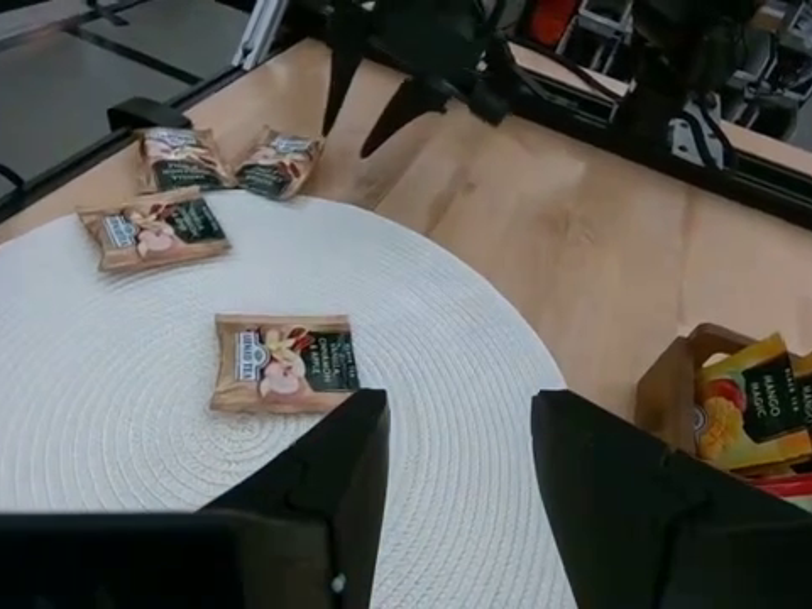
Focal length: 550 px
**Question:** How wide must the gripper open to fit around the tan sachet @ (290, 373)? [cm] Digits only.
**Answer:** 7.0

**Question:** Find the depth of the tan sachet @ (290, 373). [cm] Digits only.
**Answer:** 28.7

